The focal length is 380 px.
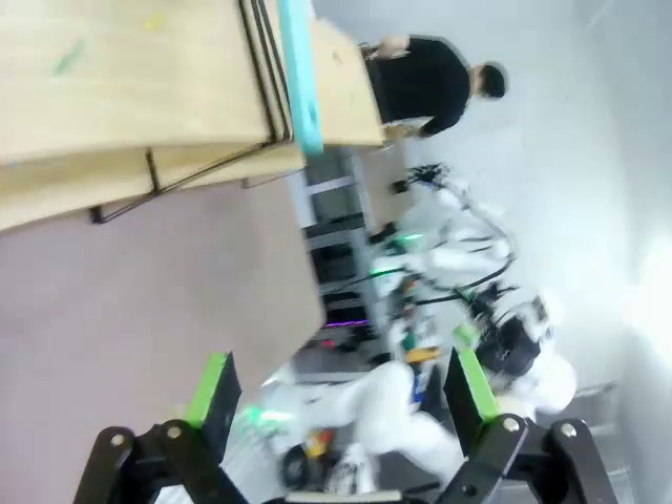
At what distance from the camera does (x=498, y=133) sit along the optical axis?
297.3 centimetres

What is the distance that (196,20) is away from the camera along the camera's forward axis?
25.8cm

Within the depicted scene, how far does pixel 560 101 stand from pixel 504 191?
962mm

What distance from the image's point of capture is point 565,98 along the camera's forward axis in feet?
8.578

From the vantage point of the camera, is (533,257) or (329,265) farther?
(533,257)

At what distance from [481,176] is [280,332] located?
2793 millimetres

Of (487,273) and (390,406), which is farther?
(487,273)

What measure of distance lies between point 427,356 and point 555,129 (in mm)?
2222

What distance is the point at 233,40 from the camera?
30.1 cm

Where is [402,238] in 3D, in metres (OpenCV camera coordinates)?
(0.399, -0.118, 2.295)

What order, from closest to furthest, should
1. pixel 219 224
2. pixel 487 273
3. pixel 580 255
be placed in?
pixel 219 224 → pixel 487 273 → pixel 580 255

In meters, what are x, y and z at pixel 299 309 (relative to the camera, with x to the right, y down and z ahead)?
(-0.098, 0.134, 0.993)

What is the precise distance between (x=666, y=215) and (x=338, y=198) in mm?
2693

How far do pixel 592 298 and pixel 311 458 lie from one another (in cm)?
315.1

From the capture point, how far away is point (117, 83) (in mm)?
187

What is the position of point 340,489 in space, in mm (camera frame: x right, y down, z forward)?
(12, 784, 1126)

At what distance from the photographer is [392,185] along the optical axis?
89.36 inches

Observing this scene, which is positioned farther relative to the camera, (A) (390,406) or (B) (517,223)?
(B) (517,223)

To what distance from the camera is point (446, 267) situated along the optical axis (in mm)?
1885

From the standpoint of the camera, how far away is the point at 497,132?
2.970 metres

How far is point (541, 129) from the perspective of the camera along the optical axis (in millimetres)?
2807

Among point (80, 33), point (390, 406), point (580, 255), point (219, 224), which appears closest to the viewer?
point (80, 33)

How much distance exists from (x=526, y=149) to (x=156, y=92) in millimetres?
3316
